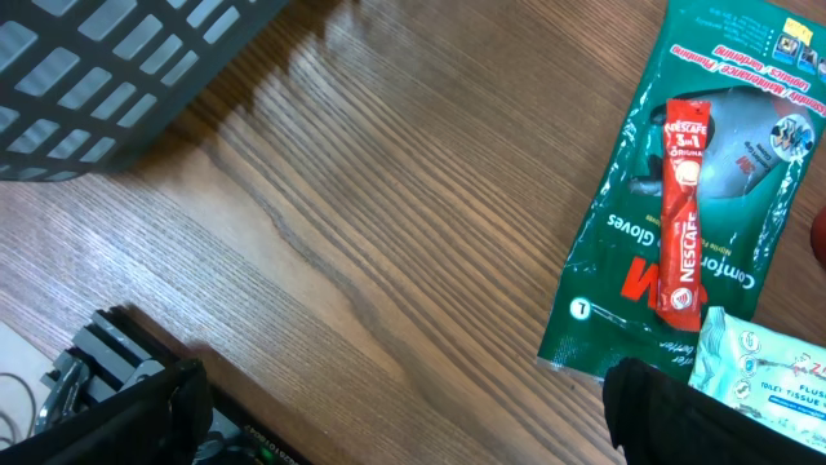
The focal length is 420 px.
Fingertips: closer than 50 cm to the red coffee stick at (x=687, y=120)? Yes.
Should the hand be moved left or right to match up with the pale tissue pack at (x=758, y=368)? right
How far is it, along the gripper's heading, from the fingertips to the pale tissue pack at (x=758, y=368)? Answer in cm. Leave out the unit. 13.0
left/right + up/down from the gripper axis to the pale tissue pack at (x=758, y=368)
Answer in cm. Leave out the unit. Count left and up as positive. (-22.0, -12.2)
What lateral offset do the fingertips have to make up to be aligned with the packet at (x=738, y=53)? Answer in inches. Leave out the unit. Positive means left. -8.9
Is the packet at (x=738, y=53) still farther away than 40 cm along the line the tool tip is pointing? No.
